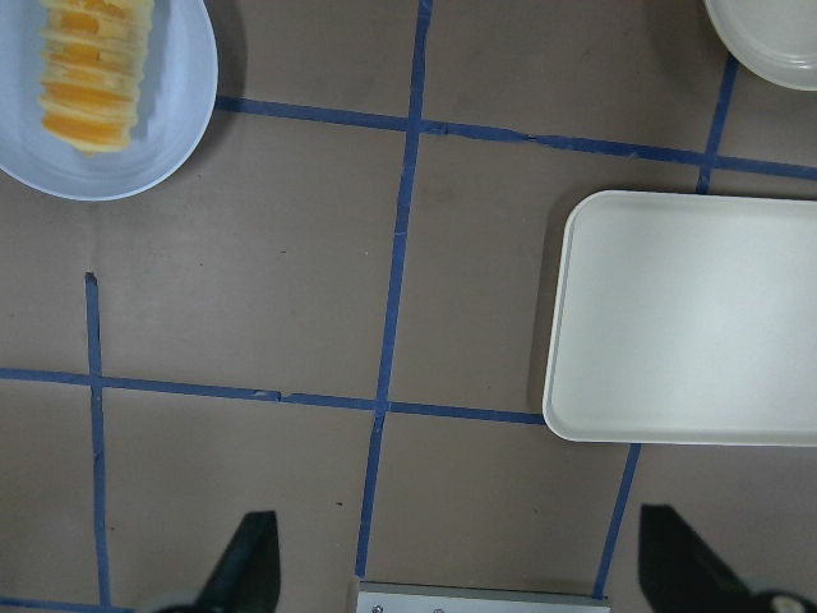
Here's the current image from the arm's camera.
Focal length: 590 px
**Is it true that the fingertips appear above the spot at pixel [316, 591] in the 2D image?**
Yes.

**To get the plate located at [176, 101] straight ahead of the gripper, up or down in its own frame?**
Move up.

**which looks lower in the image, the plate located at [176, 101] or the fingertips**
In the image, the fingertips appear lower than the plate located at [176, 101].

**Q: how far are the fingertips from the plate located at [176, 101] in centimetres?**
Around 40.4 centimetres, I'd say.

